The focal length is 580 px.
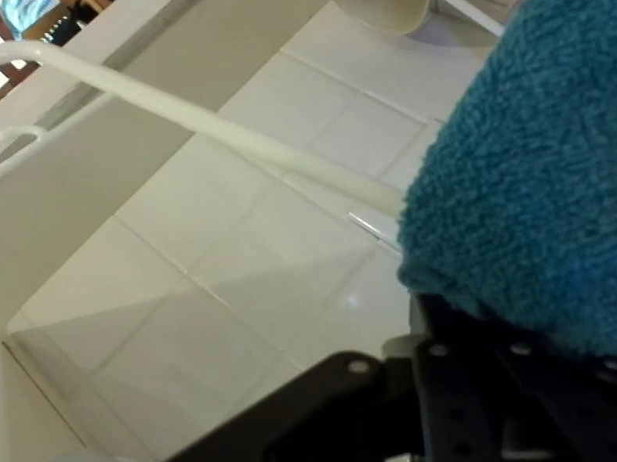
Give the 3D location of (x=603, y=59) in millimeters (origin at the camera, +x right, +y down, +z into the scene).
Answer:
(58, -34, 111)

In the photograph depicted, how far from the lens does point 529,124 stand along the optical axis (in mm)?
117

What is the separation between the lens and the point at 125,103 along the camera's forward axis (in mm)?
615

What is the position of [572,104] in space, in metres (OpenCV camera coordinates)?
(0.053, -0.026, 0.114)

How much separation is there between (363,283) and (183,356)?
0.148m

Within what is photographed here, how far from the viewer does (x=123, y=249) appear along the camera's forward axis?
0.515m

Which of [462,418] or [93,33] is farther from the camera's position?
[93,33]

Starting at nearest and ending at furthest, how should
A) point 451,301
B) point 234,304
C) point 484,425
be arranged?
point 484,425 < point 451,301 < point 234,304

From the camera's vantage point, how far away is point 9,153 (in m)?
0.613

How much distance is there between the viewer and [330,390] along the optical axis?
109mm

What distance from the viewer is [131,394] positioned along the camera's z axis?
43.8 centimetres

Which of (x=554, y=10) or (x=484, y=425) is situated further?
(x=554, y=10)

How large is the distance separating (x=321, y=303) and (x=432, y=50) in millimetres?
262

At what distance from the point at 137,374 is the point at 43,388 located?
7.9 centimetres

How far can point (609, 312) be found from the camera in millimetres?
114

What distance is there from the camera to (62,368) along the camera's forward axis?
1.539ft

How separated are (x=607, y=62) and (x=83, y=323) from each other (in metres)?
0.461

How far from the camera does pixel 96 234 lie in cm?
53.3

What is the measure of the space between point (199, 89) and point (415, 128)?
234 mm

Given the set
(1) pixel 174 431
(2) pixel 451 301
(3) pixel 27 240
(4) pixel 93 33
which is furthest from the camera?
(4) pixel 93 33

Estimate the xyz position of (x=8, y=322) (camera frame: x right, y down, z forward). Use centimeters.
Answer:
(-25.7, 7.9, 51.0)

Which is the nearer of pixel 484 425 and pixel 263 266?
pixel 484 425

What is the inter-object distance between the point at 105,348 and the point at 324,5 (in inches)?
15.60
